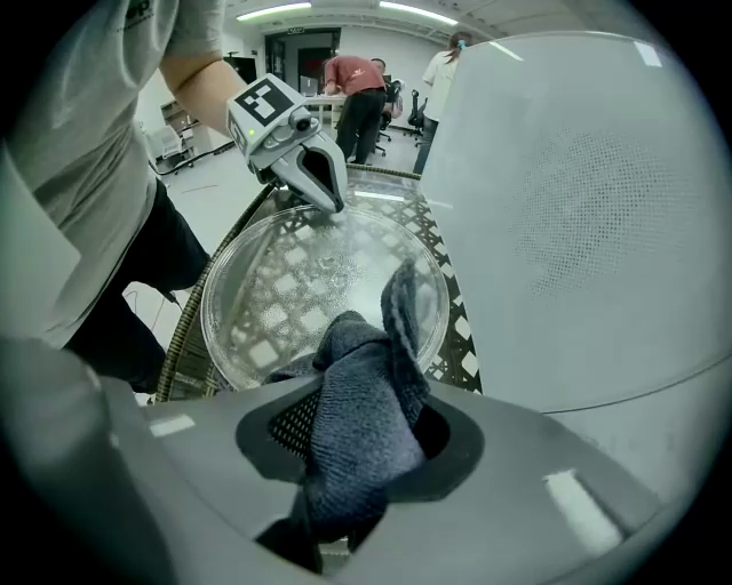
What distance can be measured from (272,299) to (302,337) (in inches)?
1.96

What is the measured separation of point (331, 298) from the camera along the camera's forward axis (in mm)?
166

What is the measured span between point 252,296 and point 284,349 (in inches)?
2.56

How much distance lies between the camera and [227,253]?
0.17 meters

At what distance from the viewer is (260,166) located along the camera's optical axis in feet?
0.50

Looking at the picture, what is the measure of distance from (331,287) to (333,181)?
13.0 cm

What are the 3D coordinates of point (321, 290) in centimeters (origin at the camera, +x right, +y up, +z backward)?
(-4.2, -0.5, -17.0)

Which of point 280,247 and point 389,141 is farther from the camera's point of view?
point 389,141

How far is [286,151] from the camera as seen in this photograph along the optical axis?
0.518ft

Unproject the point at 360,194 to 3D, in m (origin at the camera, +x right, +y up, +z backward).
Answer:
(-0.004, 0.154, -0.269)

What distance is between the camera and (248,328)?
0.456 feet

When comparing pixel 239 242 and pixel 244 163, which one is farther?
pixel 244 163

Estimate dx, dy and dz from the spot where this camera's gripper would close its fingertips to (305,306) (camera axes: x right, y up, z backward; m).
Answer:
(-0.048, 0.033, -0.052)

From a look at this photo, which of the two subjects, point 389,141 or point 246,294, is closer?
point 246,294

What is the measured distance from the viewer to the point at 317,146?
172 millimetres

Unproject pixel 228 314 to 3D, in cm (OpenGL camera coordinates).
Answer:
(-13.1, -2.8, -14.0)

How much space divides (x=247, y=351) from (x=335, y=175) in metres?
0.21

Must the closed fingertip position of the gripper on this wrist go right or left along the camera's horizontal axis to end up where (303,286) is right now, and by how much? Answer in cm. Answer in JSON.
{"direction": "left", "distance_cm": 5.4}

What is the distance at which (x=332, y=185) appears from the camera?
0.19m

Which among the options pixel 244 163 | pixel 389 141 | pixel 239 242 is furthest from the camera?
pixel 389 141

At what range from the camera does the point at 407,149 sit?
260.9cm

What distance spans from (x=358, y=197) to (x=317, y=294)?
0.19 metres

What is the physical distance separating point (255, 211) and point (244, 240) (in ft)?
0.24

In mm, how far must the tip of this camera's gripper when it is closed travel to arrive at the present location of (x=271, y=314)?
94

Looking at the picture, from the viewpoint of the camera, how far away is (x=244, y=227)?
0.20 metres

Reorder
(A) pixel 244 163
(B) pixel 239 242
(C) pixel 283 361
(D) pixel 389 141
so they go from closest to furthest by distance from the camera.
(C) pixel 283 361 → (B) pixel 239 242 → (A) pixel 244 163 → (D) pixel 389 141
